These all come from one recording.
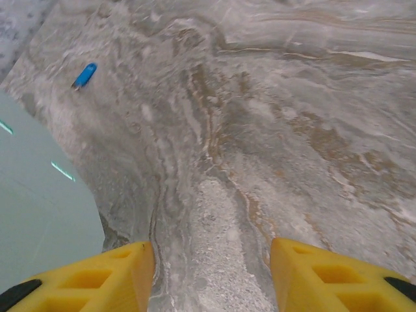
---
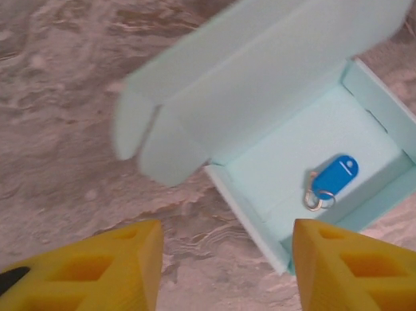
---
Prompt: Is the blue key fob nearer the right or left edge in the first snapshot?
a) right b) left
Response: b) left

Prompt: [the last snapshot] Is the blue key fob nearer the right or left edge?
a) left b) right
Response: b) right

